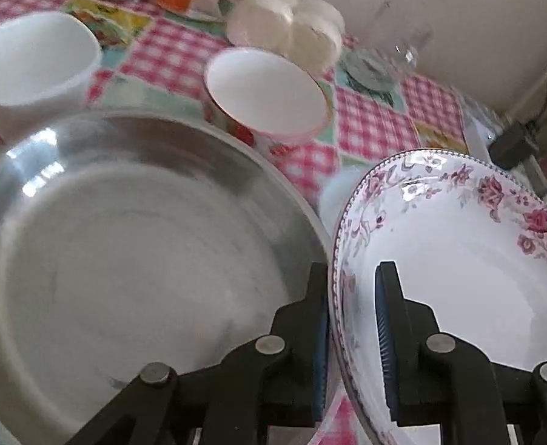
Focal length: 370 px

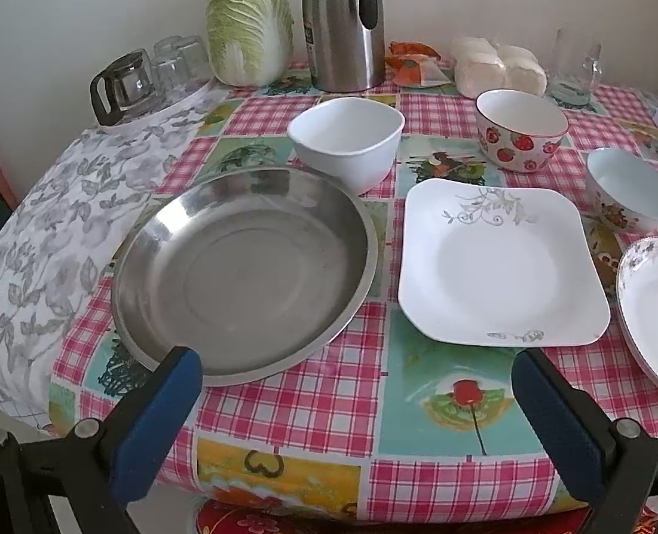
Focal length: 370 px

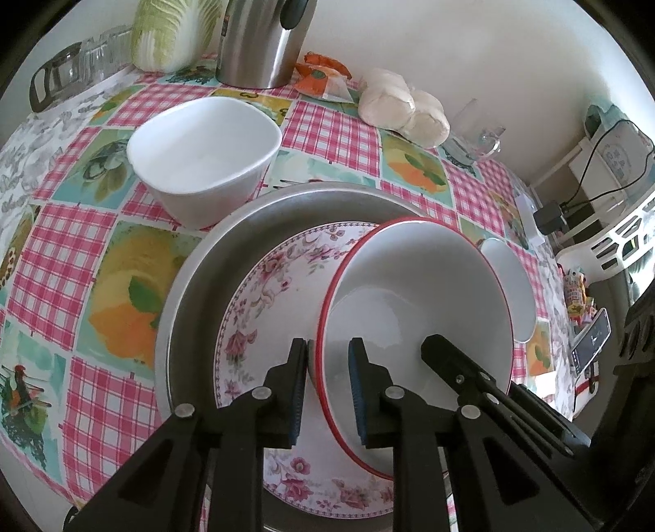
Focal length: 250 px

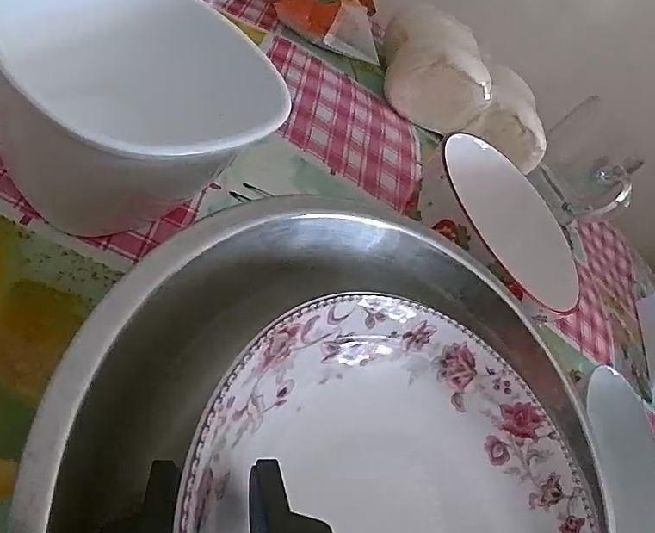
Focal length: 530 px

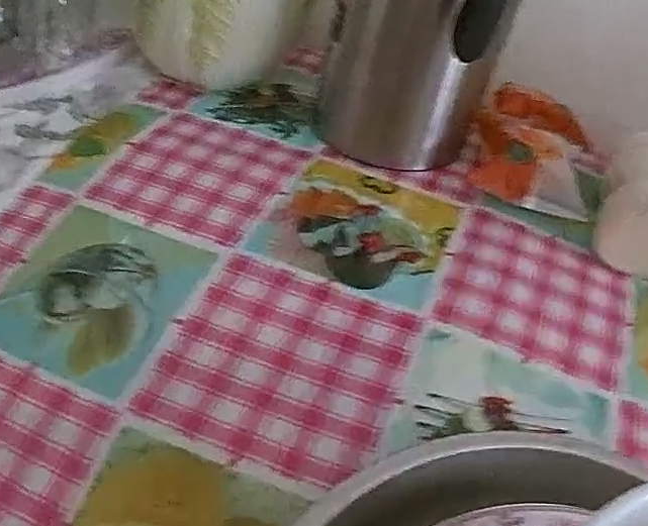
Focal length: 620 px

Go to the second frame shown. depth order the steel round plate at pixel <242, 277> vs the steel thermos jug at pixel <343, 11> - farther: The steel thermos jug
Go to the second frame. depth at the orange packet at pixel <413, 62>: 19.4 in
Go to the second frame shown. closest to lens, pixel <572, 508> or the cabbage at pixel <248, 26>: Pixel <572, 508>
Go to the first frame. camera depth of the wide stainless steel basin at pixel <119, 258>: 8.5 in
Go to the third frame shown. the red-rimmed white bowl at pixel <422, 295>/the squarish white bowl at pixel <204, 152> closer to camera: The red-rimmed white bowl
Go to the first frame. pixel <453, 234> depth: 6.8 in
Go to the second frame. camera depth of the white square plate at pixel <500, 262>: 11.5 in
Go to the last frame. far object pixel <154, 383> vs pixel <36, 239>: Pixel <36, 239>
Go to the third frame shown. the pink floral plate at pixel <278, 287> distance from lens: 5.5 in
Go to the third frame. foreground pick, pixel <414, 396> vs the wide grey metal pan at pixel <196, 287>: Pixel <414, 396>
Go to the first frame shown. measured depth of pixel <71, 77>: 10.5 in
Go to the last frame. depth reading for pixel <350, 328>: 13.5 in
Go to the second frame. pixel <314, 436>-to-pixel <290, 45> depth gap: 12.7 in
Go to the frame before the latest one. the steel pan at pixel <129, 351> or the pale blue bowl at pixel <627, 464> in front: The steel pan
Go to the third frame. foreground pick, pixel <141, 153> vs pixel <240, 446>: Pixel <240, 446>
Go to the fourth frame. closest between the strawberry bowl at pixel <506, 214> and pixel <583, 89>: The strawberry bowl at pixel <506, 214>
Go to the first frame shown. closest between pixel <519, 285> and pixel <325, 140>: Pixel <519, 285>
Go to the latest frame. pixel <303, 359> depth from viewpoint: 12.8 in
